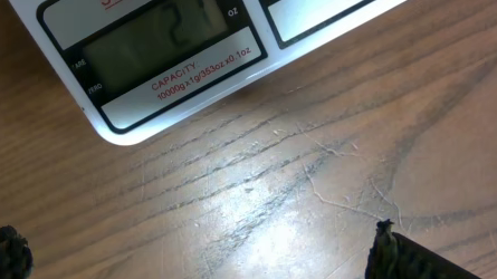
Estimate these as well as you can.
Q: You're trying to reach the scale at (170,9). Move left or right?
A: Confirmed: left.
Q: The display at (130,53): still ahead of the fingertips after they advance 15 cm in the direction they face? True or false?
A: false
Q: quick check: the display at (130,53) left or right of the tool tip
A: The answer is left.
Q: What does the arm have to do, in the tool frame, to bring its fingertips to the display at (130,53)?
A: The gripper should go 0.026 m left, 0.037 m up and 0.063 m forward.
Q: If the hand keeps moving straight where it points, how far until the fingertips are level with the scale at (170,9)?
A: Approx. 0.066 m.
